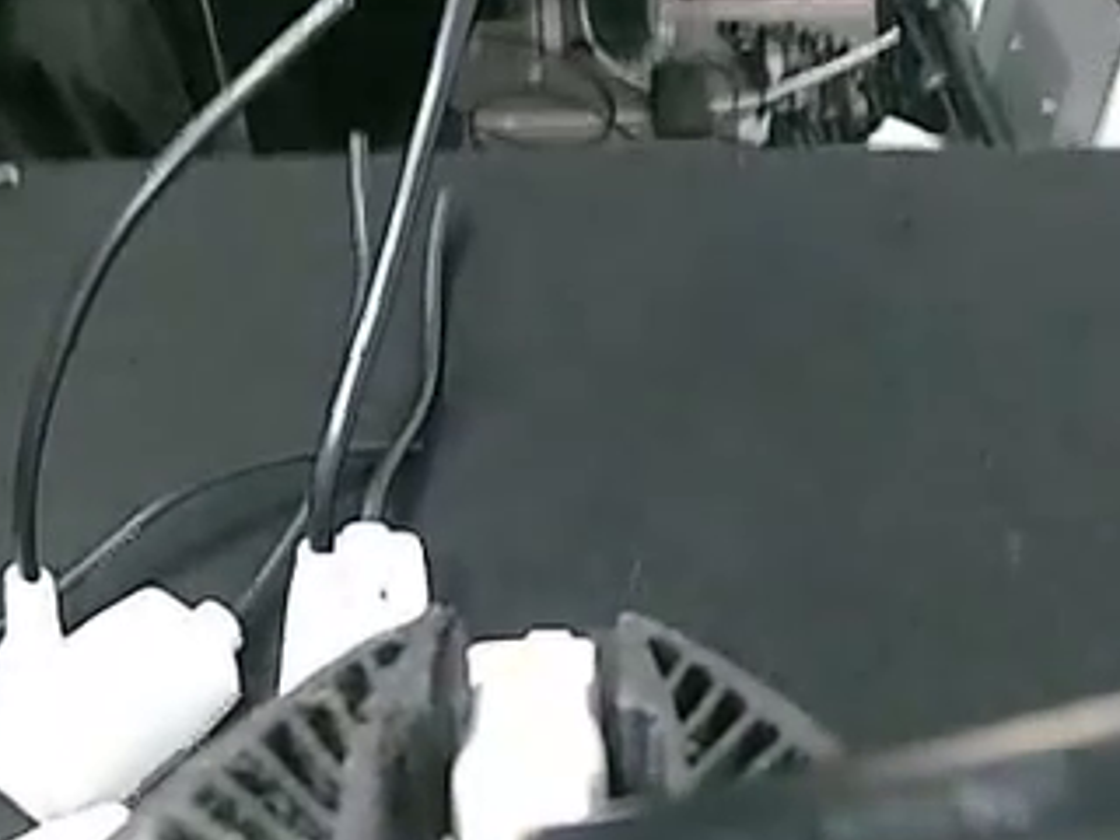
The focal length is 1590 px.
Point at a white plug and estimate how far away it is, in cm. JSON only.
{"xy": [512, 799], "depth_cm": 11.5}
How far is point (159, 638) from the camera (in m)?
0.325
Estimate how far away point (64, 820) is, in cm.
30.5
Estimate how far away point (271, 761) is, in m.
0.103
